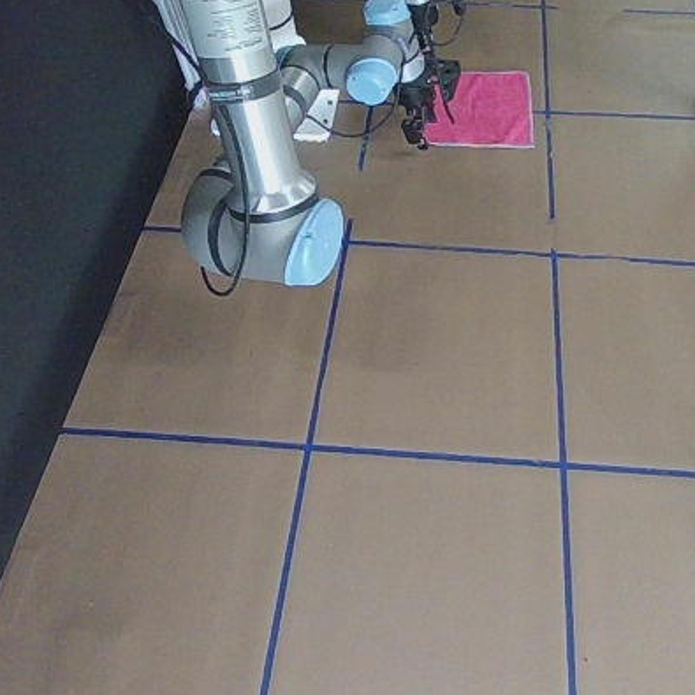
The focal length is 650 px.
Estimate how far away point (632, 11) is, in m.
1.68
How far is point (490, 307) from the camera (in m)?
1.17
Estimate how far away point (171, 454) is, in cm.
101.2
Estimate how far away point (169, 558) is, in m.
0.93
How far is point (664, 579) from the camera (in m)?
0.91
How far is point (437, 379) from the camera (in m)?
1.08
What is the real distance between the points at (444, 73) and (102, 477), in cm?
89.6
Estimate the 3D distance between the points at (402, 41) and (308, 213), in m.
0.45
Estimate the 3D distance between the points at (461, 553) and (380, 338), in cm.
37.4
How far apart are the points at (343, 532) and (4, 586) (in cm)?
47.7
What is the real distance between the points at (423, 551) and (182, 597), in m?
0.34
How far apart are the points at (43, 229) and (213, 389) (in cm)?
40.1
